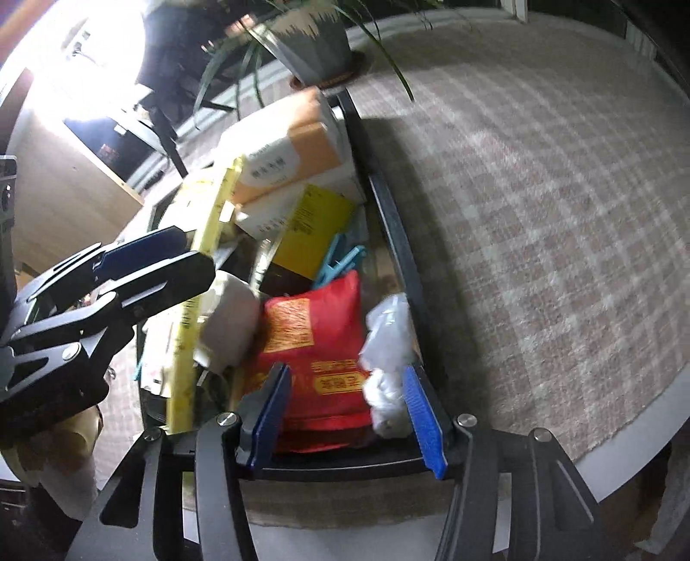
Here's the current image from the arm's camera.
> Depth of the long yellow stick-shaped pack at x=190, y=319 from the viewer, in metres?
0.14 m, roughly.
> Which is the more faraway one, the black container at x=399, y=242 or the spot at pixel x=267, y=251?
The spot at pixel x=267, y=251 is the farther one.
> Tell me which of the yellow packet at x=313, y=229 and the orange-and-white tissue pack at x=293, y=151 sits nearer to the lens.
The orange-and-white tissue pack sits closer.
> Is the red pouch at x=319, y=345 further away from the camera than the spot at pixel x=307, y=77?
no
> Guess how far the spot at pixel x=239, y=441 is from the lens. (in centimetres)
Estimated at 6 cm.
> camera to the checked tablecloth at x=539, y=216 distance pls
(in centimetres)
Approximately 17 cm.
